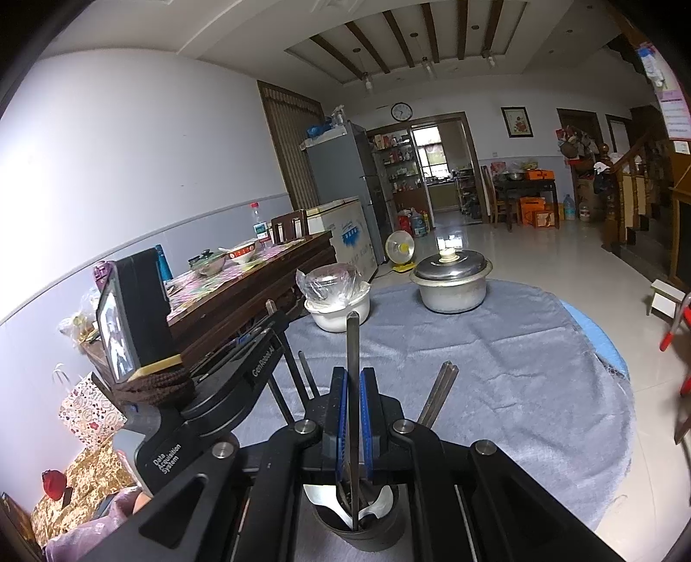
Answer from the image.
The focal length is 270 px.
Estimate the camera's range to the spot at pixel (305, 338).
The spot at pixel (305, 338) sits about 72 cm away.

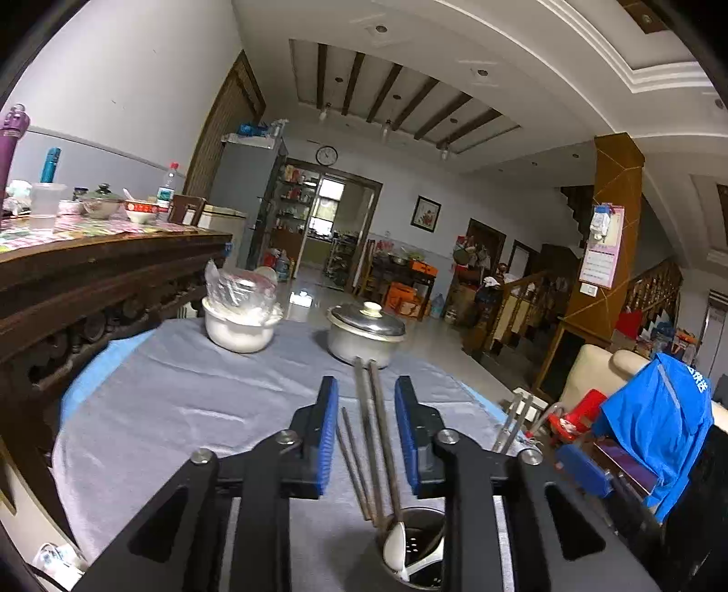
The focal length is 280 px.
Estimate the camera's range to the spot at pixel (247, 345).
The spot at pixel (247, 345) sits about 54 cm away.

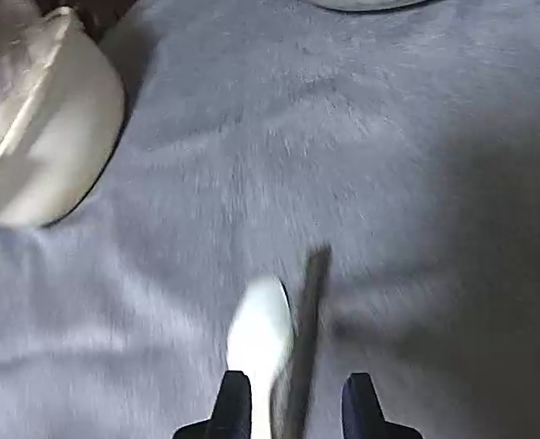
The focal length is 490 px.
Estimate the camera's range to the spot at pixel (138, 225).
The spot at pixel (138, 225) sits about 28 cm away.

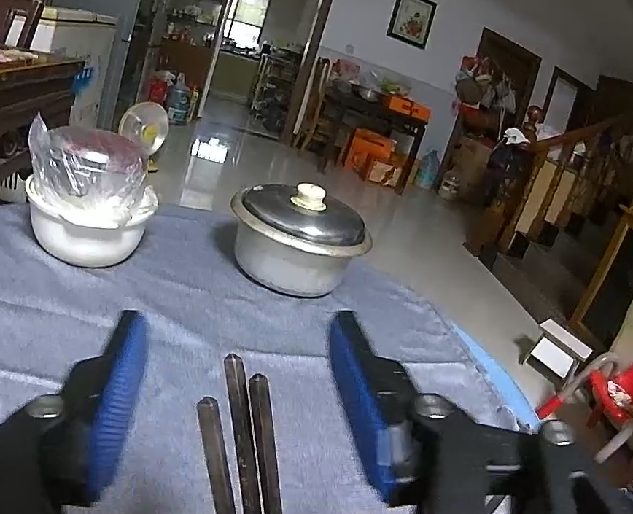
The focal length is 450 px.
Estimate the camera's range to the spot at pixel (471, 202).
The spot at pixel (471, 202) sits about 483 cm away.

